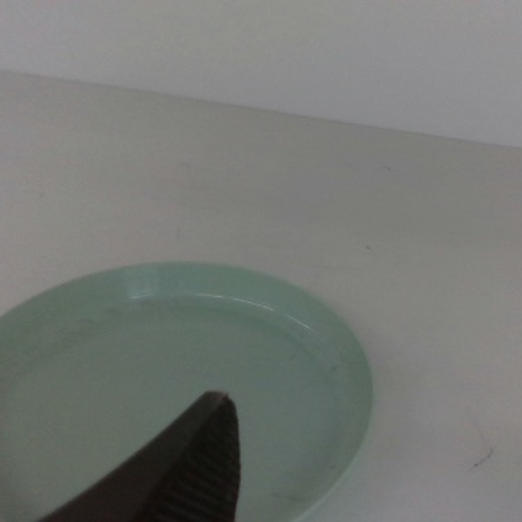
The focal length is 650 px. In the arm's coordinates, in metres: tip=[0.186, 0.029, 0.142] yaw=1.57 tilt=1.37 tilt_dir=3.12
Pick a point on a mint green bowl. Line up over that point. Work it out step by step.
Mint green bowl: at (142, 384)
Where the gripper would land: below the image
Offset right in the image ≈ -0.098 m
Offset up in the image ≈ 0.154 m
Image right, in the arm's axes = (cos(yaw), sin(yaw)) = (cos(1.57), sin(1.57)) = (0.001, 1.000)
Image up, in the arm's axes = (-sin(yaw), cos(yaw)) = (-1.000, 0.001)
Move = offset right * image right + offset up * image up = -0.098 * (0.001, 1.000) + 0.154 * (-1.000, 0.001) = (-0.154, -0.098) m
Goal = tip + move = (0.186, 0.029) + (-0.154, -0.098) = (0.032, -0.069) m
Length of the move = sqrt((-0.154)^2 + (-0.098)^2) = 0.183 m
Lined up already (within 0.02 m)? 0.183 >= 0.02, so no
